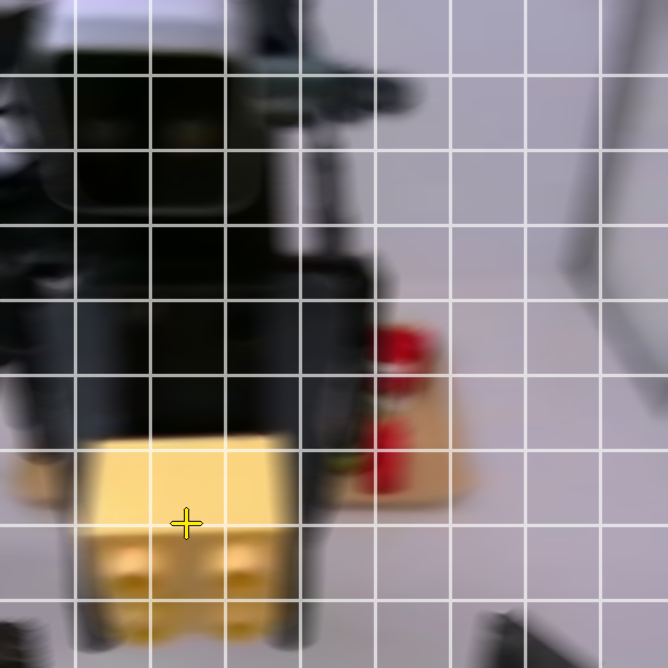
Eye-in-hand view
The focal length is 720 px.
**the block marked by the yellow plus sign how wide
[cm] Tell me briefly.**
Somewhere near 3.1 cm.

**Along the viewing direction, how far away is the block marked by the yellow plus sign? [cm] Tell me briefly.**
Maybe 10.8 cm.

